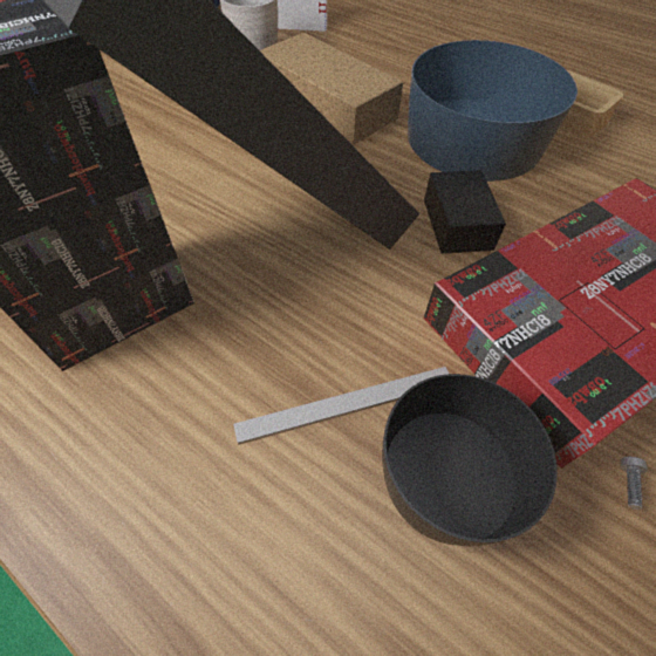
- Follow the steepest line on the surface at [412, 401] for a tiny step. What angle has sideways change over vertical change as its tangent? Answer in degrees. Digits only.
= 6
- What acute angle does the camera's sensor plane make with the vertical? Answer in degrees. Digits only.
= 55
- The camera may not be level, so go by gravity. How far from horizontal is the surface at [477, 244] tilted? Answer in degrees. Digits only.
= 90
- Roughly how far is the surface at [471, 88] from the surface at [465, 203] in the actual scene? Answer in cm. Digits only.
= 18
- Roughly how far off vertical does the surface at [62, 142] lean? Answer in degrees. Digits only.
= 0
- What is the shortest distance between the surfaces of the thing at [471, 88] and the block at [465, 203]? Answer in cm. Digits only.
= 2
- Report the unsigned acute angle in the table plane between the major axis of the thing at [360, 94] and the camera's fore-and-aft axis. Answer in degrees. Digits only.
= 45
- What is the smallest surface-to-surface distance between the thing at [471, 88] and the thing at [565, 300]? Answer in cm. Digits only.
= 7
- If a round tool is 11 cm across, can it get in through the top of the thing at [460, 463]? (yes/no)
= no
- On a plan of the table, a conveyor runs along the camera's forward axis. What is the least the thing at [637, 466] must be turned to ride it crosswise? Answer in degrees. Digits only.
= 71
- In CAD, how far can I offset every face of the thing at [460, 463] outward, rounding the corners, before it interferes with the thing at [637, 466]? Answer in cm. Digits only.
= 5
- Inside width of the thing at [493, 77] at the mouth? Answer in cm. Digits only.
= 13
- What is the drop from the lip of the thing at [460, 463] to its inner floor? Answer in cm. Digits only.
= 4
